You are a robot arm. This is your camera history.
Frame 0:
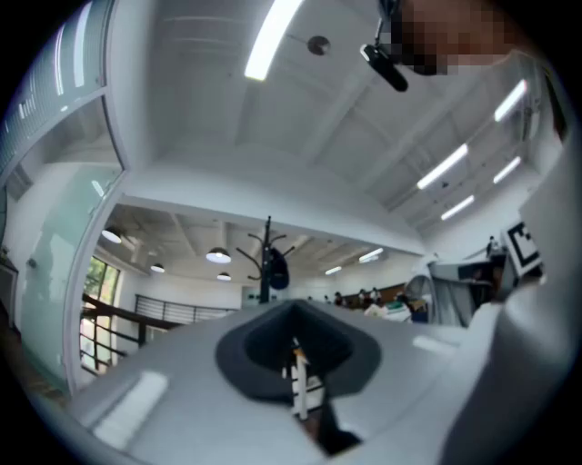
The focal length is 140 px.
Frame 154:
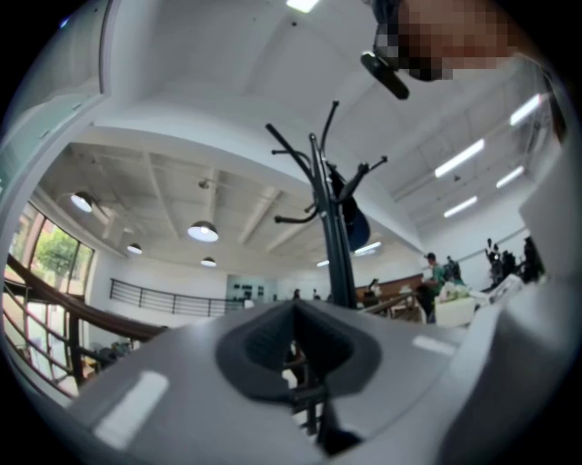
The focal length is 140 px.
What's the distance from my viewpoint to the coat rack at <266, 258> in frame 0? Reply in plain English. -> It's 0.83 m away.
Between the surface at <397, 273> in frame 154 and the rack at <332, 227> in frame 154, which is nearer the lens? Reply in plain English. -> The rack at <332, 227> in frame 154 is closer to the camera.
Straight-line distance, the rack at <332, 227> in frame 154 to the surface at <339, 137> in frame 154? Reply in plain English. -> Around 2.79 m.
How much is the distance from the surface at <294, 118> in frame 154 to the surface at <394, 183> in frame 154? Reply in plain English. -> It's about 2.99 m.
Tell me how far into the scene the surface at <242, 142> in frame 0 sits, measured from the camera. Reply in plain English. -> 2.12 m, roughly.
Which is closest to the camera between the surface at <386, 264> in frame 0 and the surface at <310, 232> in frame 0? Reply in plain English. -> That's the surface at <310, 232> in frame 0.
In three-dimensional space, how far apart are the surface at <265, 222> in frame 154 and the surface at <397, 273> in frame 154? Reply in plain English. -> They're about 5.48 m apart.
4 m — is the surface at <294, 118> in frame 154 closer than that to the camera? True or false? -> true
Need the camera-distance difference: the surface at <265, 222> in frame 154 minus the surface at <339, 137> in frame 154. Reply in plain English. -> Something like 2.22 m.
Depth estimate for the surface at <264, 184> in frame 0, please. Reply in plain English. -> 1.90 m from the camera.
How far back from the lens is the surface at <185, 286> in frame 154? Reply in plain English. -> Somewhere near 4.09 m.
